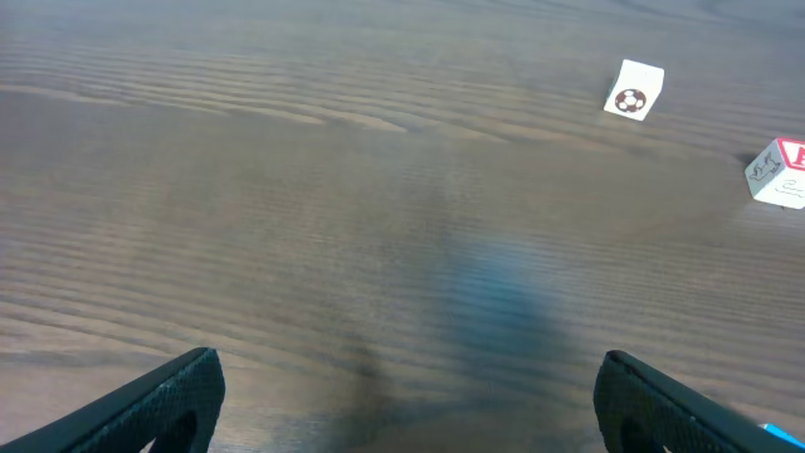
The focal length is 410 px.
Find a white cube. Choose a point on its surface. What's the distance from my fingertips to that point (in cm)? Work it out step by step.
Where the fingertips would meet: pixel (401, 371), depth ≈ 9.5 cm
White cube: pixel (775, 170), depth ≈ 25.6 cm
Ahead = object depth − fingertip depth = 25.6 − 9.5 = 16.1 cm
Right of the fingertips ≈ 23.5 cm
Down from the fingertips ≈ -6.9 cm
Straight-line distance = √(ahead² + right² + down²) = √(16.1² + 23.5² + (-6.9)²) = 29.3 cm
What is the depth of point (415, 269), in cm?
23.4
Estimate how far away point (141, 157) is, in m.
0.279
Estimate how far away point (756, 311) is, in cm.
22.3
